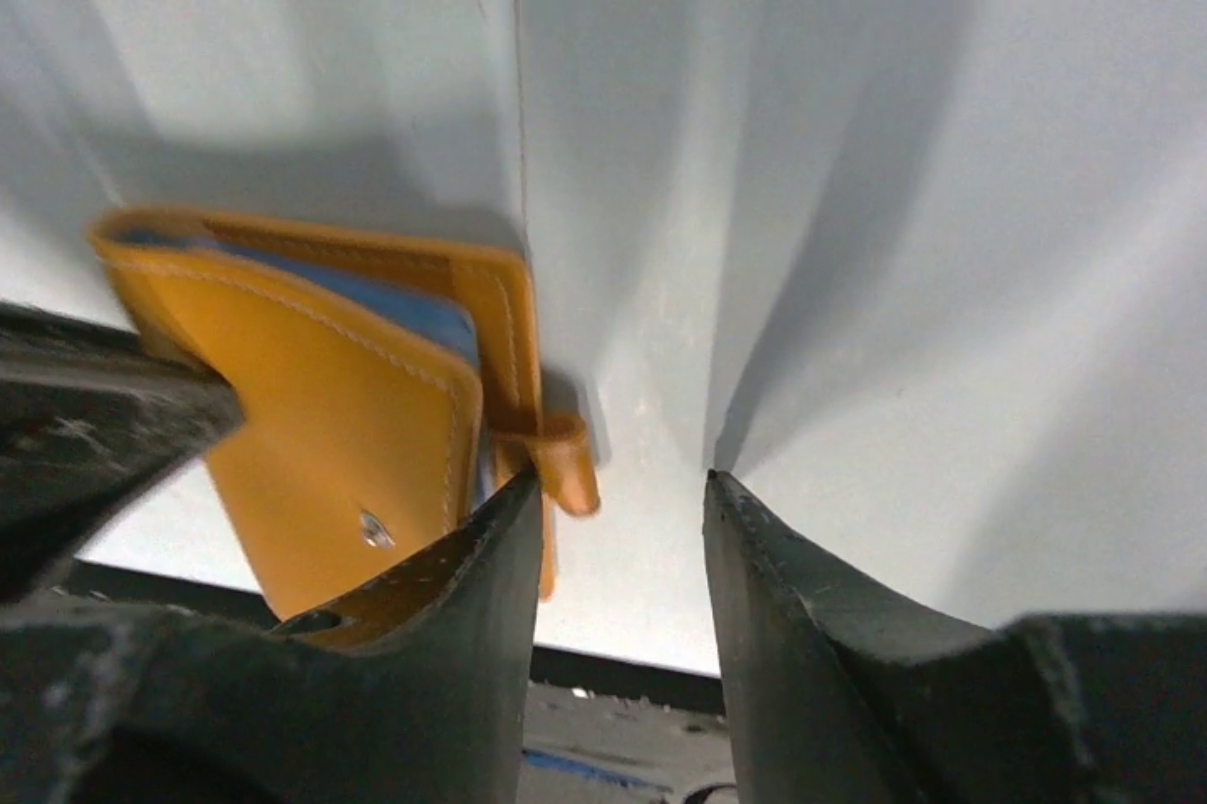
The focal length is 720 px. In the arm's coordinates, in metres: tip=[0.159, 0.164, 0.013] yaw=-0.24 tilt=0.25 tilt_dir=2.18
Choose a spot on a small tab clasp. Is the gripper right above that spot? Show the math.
Small tab clasp: pixel (564, 459)
Going straight down, the gripper lands at: (626, 470)
Error right in the picture ≈ -0.010 m
Error up in the picture ≈ 0.014 m
Picture right, in the arm's axes = (cos(yaw), sin(yaw)) = (cos(-0.24), sin(-0.24)) = (0.971, -0.238)
Picture up, in the arm's axes = (-sin(yaw), cos(yaw)) = (0.238, 0.971)
Move = error right × picture right + error up × picture up = -0.010 × (0.971, -0.238) + 0.014 × (0.238, 0.971) = (-0.006, 0.016) m
Goal = tip + move = (0.159, 0.164) + (-0.006, 0.016) = (0.153, 0.180) m
Length of the move = √((-0.006)² + 0.016²) = 0.017 m
Lined up (within 0.02 m)? 0.017 < 0.02, so yes
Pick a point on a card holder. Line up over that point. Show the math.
Card holder: pixel (327, 417)
Going straight down, the gripper lands at: (626, 470)
Error right in the picture ≈ -0.050 m
Error up in the picture ≈ 0.026 m
Picture right, in the arm's axes = (cos(yaw), sin(yaw)) = (cos(-0.24), sin(-0.24)) = (0.971, -0.238)
Picture up, in the arm's axes = (-sin(yaw), cos(yaw)) = (0.238, 0.971)
Move = error right × picture right + error up × picture up = -0.050 × (0.971, -0.238) + 0.026 × (0.238, 0.971) = (-0.042, 0.037) m
Goal = tip + move = (0.159, 0.164) + (-0.042, 0.037) = (0.117, 0.201) m
Length of the move = √((-0.042)² + 0.037²) = 0.056 m
Lined up before moving (within 0.02 m)? 0.056 ≥ 0.02, so no
